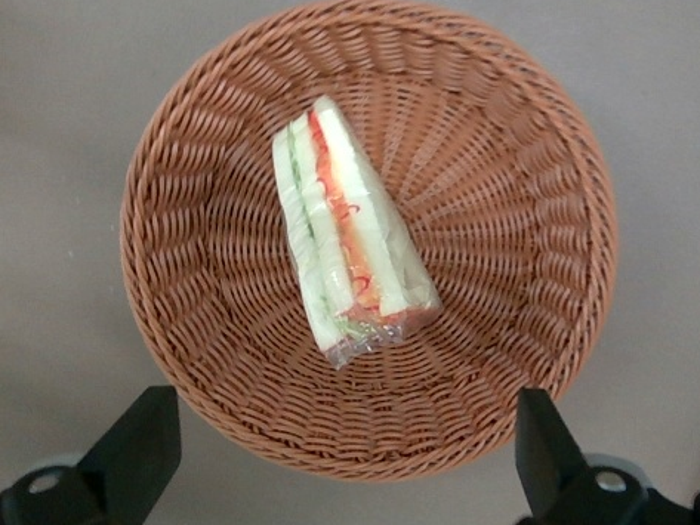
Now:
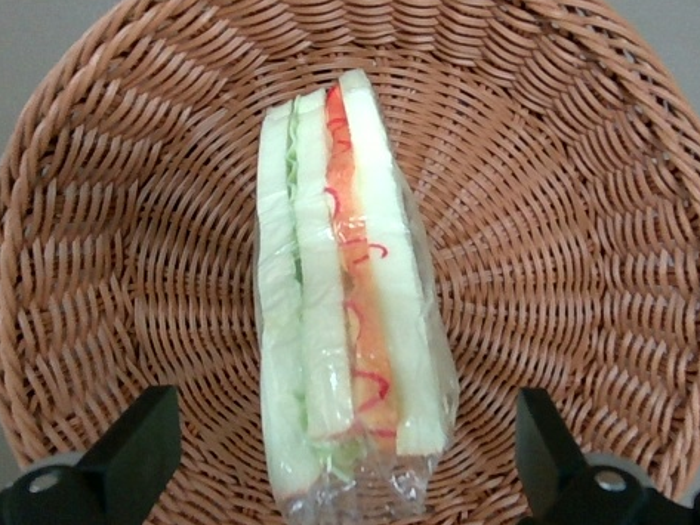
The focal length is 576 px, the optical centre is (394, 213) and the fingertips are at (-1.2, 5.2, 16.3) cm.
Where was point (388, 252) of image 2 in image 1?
[360, 208]
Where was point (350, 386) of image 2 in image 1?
[349, 285]
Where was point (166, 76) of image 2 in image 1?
[205, 130]
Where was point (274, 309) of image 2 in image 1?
[301, 256]
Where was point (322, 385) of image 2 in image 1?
[332, 286]
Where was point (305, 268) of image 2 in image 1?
[314, 228]
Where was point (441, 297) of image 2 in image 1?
[417, 231]
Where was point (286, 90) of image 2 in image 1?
[283, 118]
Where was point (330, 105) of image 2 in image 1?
[312, 123]
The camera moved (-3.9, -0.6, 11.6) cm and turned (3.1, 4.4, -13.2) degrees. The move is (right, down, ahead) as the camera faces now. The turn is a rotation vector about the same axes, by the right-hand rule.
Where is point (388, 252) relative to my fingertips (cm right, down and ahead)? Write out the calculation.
Match in image 1: (360, 208)
Lens distortion: small
With the camera's turn undone = (360, 208) rotated by (-3.1, -4.4, 13.2) degrees = (314, 226)
Parallax in x = 314 − 388 = -74 px
Pixels from centre = 314 − 394 = -80 px
Depth = (focal length × move right − pixels from centre × move ahead) ÷ parallax = (576 × (-3.9) − (-80) × 11.6) ÷ (-74) = (-2246.4 − (-928)) ÷ (-74) = -1318.4 ÷ (-74) = 17.8 cm
Right of the camera = (x − centre x) × depth ÷ focal length = (388 − 394) × 17.8 ÷ 576 = -0.2 cm
Down from the camera = (y − centre y) × depth ÷ focal length = (252 − 213) × 17.8 ÷ 576 = 1.2 cm
Offset = (right, down, depth) − fingertips = (-0.2, 1.2, 17.8) − (-1.2, 5.2, 16.3) = (1.0, -4.0, 1.5) cm
Would the fingertips close on that exact spot? no
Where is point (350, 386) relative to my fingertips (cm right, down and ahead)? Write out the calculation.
Match in image 1: (349, 285)
Lens distortion: small
With the camera's turn undone = (349, 285) rotated by (-3.1, -4.4, 13.2) degrees = (285, 300)
Parallax in y = 300 − 386 = -86 px
Pixels from centre = 300 − 213 = 87 px
Depth = (focal length × move down − pixels from centre × move ahead) ÷ parallax = (576 × (-0.6) − 87 × 11.6) ÷ (-86) = (-345.6 − 1009.2) ÷ (-86) = -1354.8 ÷ (-86) = 15.8 cm
Right of the camera = (x − centre x) × depth ÷ focal length = (350 − 394) × 15.8 ÷ 576 = -1.2 cm
Down from the camera = (y − centre y) × depth ÷ focal length = (386 − 213) × 15.8 ÷ 576 = 4.7 cm
Offset = (right, down, depth) − fingertips = (-1.2, 4.7, 15.8) − (-1.2, 5.2, 16.3) = (0.0, -0.5, -0.5) cm
Would the fingertips close on that exact spot? yes
